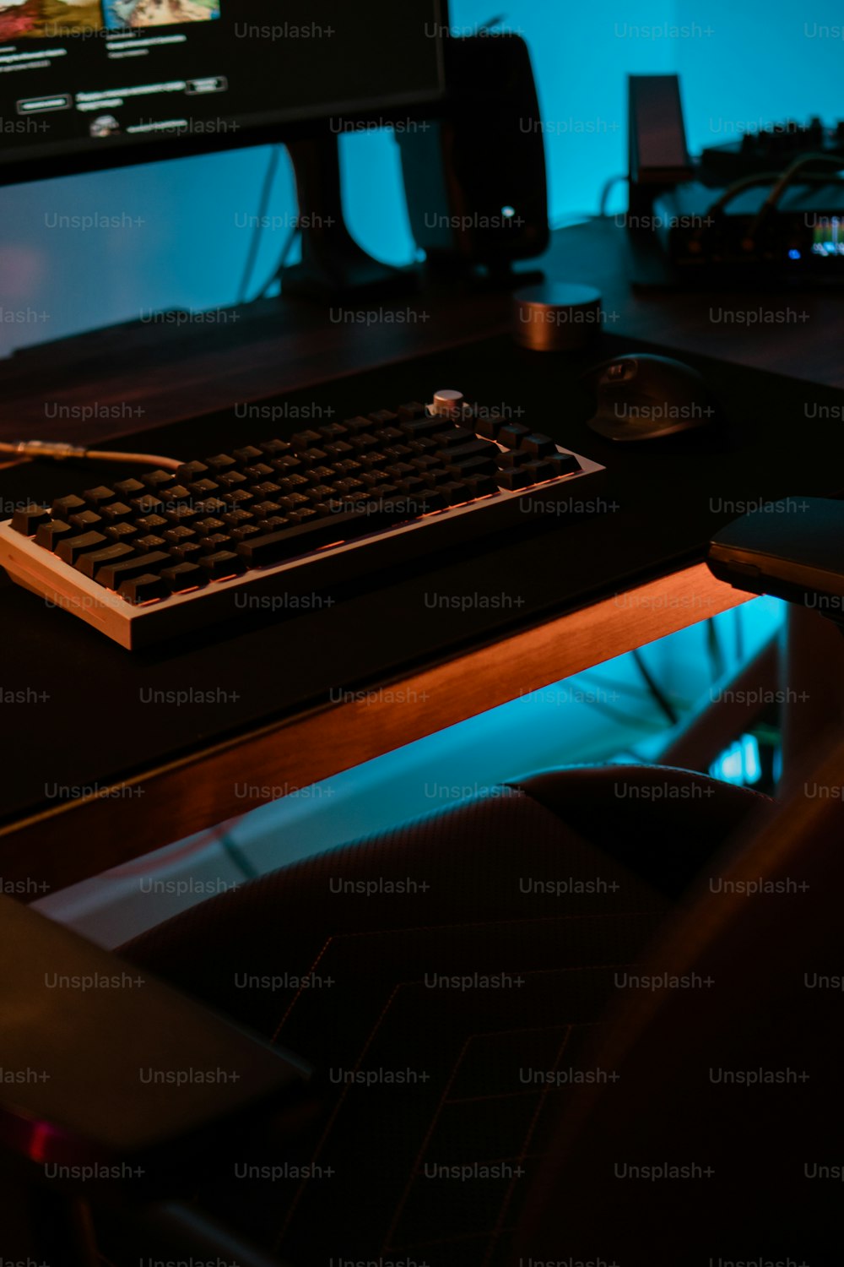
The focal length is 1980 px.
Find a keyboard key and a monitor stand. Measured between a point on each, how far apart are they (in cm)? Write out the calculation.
Keyboard key: pixel (311, 536), depth: about 126.5 cm
Monitor stand: pixel (333, 236), depth: about 184.3 cm
Difference across the image: about 30.8 cm
Depth difference = 184.3 - 126.5 = 57.8 cm
Total distance = sqrt(difference across the image^2 + depth difference^2) = sqrt(30.8^2 + 57.8^2) = 65.5 cm
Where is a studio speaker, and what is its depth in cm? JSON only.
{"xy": [479, 161], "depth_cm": 185.9}
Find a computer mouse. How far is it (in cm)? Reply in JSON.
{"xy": [649, 398], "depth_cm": 145.7}
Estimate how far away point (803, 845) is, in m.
0.870
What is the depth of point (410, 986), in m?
1.250
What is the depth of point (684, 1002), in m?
0.887
